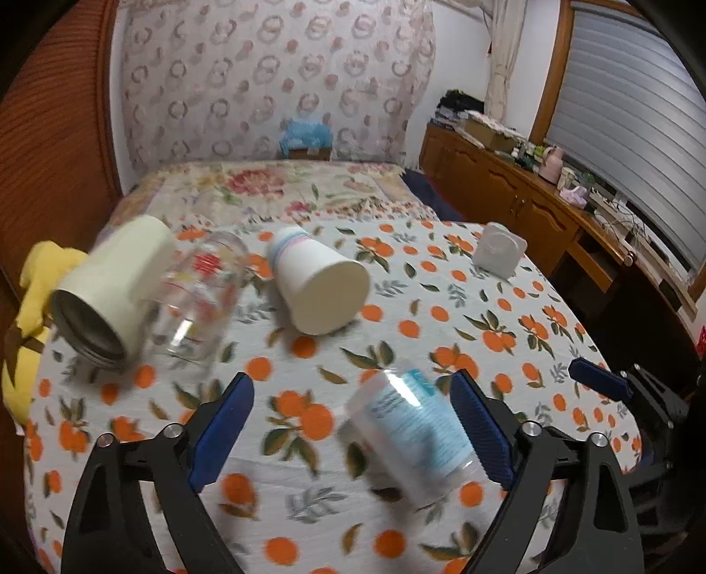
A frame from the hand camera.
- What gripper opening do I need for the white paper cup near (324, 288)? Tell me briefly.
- roughly 5.9 centimetres
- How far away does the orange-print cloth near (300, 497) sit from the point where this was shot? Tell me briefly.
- 13.7 centimetres from the camera.
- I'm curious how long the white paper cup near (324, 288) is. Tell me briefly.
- I'd put the white paper cup near (324, 288) at 9.0 centimetres.
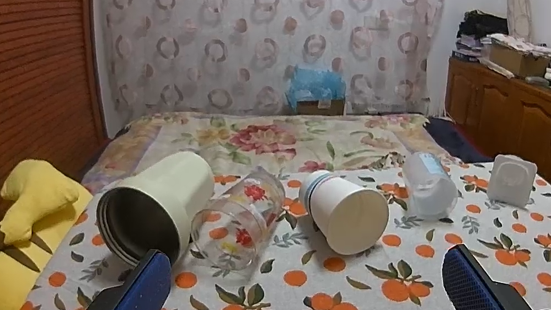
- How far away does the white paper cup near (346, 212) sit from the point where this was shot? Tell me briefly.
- 30.8 centimetres from the camera.
